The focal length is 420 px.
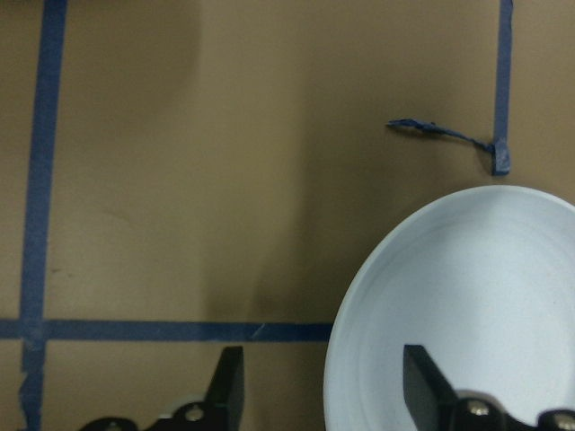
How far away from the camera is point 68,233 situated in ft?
0.637

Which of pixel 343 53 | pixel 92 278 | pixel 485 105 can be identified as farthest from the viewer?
pixel 485 105

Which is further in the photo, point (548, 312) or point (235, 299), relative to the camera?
point (548, 312)

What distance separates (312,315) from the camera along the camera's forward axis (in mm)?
220

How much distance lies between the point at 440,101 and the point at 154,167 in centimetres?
16.3

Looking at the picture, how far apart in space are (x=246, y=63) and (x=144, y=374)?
16.3 centimetres

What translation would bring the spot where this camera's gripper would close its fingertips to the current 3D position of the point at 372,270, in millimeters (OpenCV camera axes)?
(28, -31, 43)

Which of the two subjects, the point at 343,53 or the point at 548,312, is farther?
the point at 548,312

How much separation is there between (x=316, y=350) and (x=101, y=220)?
0.126 m

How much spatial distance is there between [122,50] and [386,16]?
0.142 m

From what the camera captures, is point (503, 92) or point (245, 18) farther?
point (503, 92)

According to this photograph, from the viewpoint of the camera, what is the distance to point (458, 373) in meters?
0.237

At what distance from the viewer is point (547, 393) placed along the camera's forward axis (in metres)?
0.252

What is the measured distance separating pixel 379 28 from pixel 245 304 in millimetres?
167

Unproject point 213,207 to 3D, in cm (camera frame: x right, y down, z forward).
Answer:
(-3.8, -0.5, 20.9)

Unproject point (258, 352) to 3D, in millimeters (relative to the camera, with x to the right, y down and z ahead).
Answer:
(-16, 69, 214)

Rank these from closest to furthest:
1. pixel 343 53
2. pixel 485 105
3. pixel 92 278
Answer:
pixel 92 278
pixel 343 53
pixel 485 105

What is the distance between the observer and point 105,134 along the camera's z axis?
19.8 centimetres

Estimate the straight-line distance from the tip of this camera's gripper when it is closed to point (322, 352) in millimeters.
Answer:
63

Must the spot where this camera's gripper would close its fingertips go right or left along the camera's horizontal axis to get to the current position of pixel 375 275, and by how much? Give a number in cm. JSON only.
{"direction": "right", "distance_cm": 3.1}

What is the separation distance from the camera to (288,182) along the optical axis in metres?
0.218

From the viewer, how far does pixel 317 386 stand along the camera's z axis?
0.221m

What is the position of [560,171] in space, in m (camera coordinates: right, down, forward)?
(0.168, -0.028, 0.258)

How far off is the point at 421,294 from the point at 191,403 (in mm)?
155

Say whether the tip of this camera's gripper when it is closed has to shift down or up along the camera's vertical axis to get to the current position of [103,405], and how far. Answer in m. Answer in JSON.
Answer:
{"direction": "down", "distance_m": 0.032}

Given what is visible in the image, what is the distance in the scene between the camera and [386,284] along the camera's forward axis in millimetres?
222

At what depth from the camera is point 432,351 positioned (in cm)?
23.2
